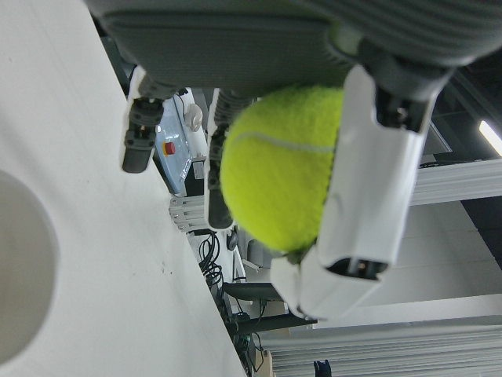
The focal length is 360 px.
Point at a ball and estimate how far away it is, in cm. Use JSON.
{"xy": [286, 165], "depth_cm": 10.4}
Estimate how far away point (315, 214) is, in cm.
10.5
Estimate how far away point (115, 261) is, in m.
0.456
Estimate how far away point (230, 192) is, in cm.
11.6
